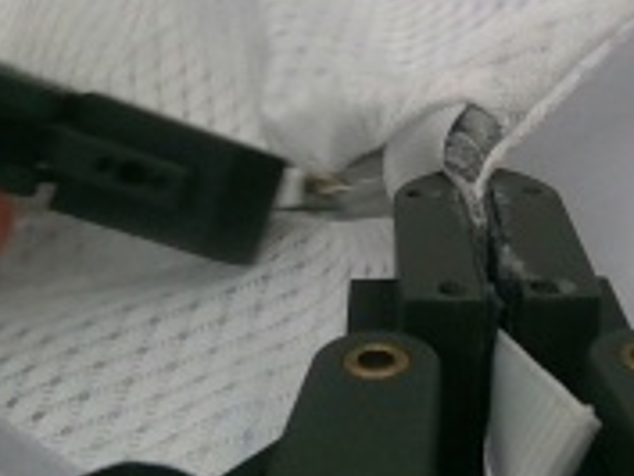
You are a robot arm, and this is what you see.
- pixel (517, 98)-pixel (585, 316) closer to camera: Pixel (585, 316)
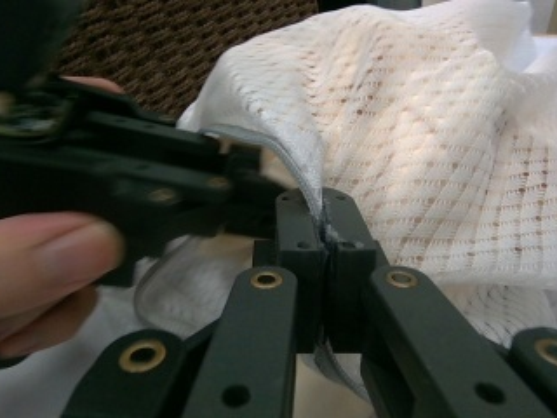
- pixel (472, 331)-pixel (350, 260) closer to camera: Pixel (472, 331)
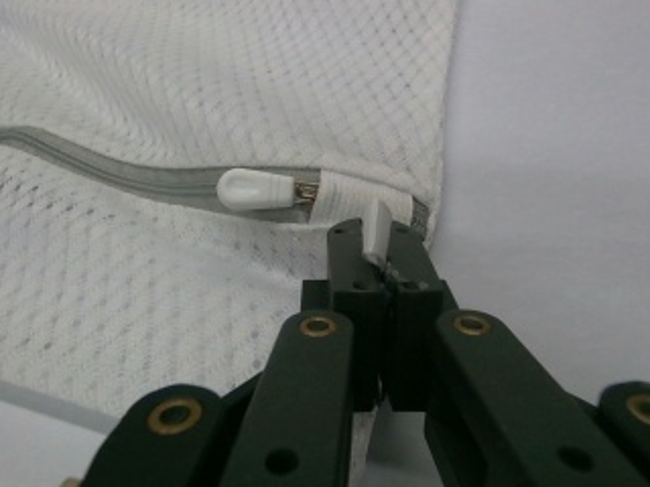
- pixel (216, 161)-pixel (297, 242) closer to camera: Pixel (297, 242)
